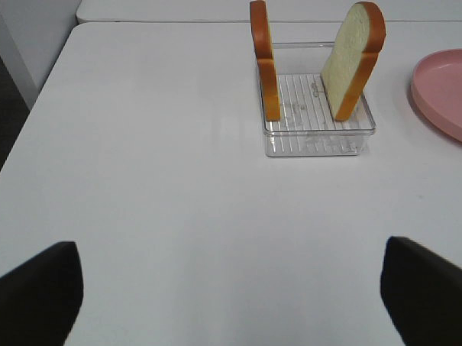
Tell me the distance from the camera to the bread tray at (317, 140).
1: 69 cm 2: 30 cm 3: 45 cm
3: 45 cm

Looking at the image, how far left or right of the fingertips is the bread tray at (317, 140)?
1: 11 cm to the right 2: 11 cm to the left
1: 11 cm to the right

